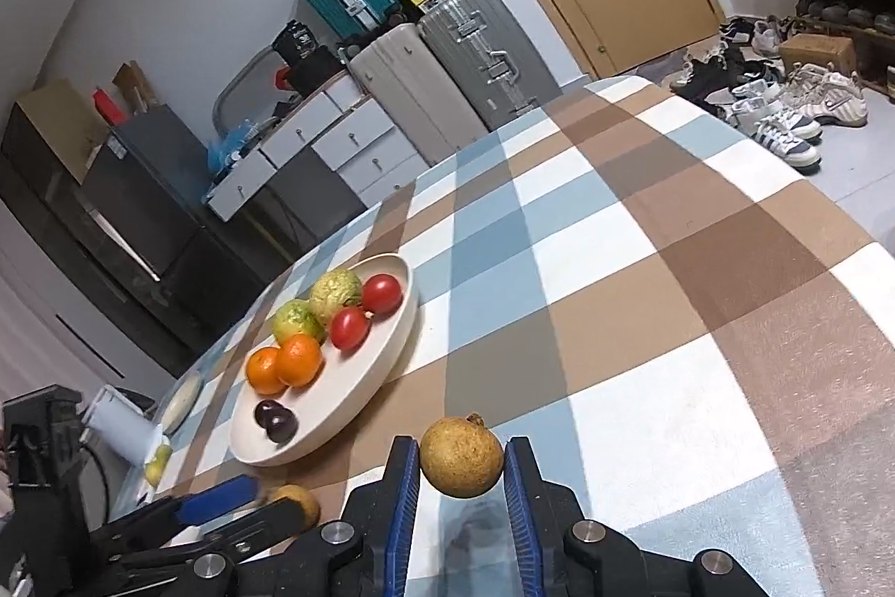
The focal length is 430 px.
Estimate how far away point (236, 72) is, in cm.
182.8
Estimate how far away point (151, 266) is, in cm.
212.3
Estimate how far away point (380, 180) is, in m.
1.86
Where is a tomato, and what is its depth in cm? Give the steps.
Position in the image: (348, 326)
Edges: (350, 307), (350, 350)
Span in the image = 350 - 307 = 43 px
Physical span ≈ 3.3 cm
Depth = focal length * physical span / span in the image = 430 * 3.3 / 43 = 33.0 cm
